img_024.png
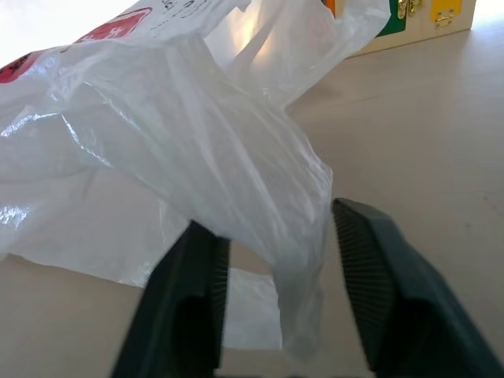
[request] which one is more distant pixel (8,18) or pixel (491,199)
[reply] pixel (8,18)
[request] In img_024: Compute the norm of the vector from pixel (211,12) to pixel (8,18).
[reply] It's about 0.703m.
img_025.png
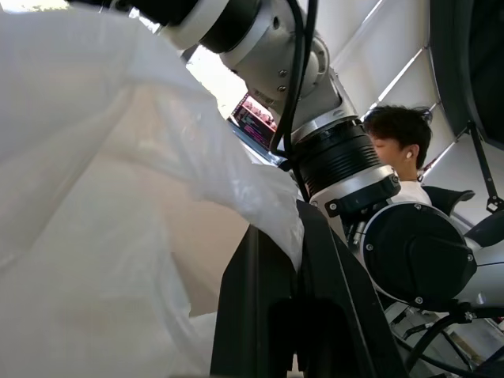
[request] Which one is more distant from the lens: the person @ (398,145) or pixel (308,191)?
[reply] The more distant is the person @ (398,145).
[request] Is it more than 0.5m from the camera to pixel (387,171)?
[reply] no
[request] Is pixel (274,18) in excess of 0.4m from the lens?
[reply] no
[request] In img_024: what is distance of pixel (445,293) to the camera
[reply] About 0.064m.
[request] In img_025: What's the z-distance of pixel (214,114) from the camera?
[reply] Around 0.078m.
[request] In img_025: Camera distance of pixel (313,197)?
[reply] The camera is 0.227m from pixel (313,197).
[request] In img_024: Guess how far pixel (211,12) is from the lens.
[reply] Maybe 0.203m.
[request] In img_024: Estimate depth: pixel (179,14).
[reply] Maybe 0.225m.
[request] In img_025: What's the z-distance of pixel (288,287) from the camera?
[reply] That's 0.061m.
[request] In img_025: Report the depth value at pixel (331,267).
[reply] Roughly 0.064m from the viewpoint.
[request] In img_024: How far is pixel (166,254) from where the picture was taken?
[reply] It's 0.069m away.
